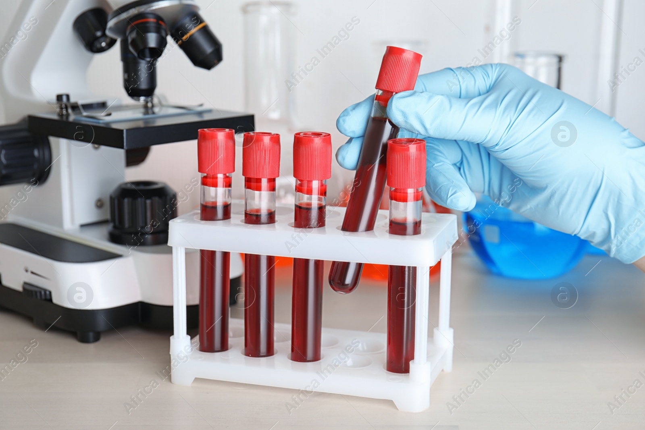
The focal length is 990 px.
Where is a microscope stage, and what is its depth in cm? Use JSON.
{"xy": [138, 125], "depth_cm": 49.4}
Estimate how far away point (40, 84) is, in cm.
54.8
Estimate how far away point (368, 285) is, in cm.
58.5
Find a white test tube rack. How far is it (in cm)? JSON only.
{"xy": [338, 346], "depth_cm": 46.5}
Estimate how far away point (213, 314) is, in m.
0.455
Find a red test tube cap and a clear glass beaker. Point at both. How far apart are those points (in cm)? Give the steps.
Red test tube cap: pixel (406, 163), depth: about 41.5 cm
Clear glass beaker: pixel (540, 65), depth: about 61.0 cm
Gap in the image plane: about 12.1 cm
Depth gap = 61.0 - 41.5 = 19.5 cm
Total distance = sqrt(gap in the image plane^2 + depth gap^2) = sqrt(12.1^2 + 19.5^2) = 22.9 cm
